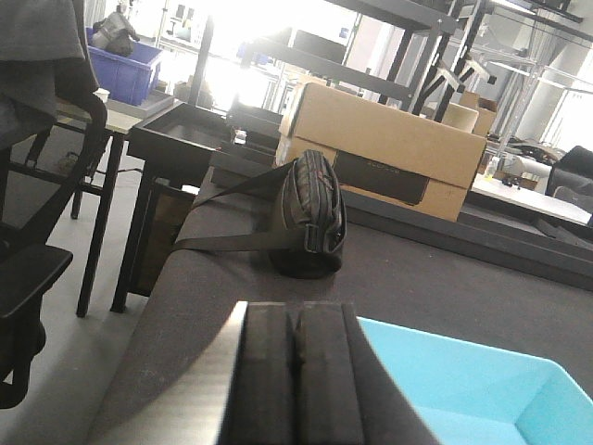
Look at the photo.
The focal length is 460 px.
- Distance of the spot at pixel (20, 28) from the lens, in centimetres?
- 90.5 cm
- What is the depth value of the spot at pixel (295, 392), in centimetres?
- 8.4 cm
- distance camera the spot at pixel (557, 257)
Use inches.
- 42.4 in
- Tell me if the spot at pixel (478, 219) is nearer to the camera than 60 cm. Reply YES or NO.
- NO
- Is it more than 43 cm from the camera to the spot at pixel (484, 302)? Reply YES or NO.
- YES
